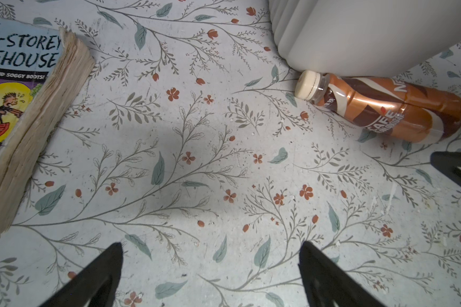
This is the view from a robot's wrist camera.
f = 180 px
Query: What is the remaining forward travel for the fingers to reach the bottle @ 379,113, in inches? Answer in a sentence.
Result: The along-axis distance from the fingertips to the bottle @ 379,113 works out to 5.4 in.
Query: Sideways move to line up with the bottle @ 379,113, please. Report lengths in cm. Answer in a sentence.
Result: Laterally, the bottle @ 379,113 lies away from the gripper tips by 19.8 cm to the right.
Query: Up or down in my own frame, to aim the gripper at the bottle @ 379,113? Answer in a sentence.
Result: For pointing at the bottle @ 379,113, the required vertical shift in the gripper's frame is up.
